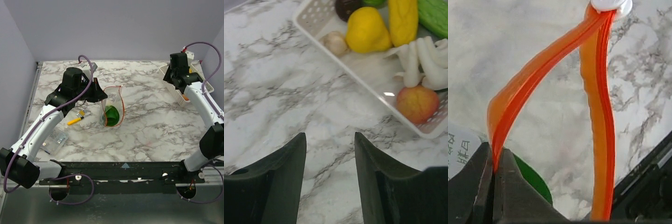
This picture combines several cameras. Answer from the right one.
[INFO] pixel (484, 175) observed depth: 10 centimeters
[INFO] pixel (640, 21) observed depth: 64 centimeters
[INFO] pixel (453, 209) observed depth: 8 centimeters
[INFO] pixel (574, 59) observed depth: 54 centimeters
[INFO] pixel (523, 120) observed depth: 47 centimeters
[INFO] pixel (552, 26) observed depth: 50 centimeters
